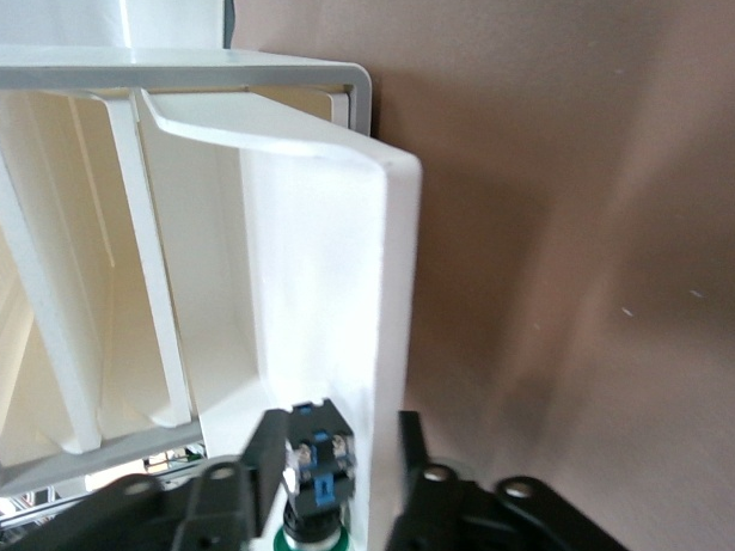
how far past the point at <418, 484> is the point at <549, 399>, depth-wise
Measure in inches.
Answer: 3.8 inches
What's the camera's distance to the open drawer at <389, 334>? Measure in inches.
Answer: 5.9 inches
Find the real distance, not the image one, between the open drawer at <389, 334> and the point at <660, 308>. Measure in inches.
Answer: 3.7 inches
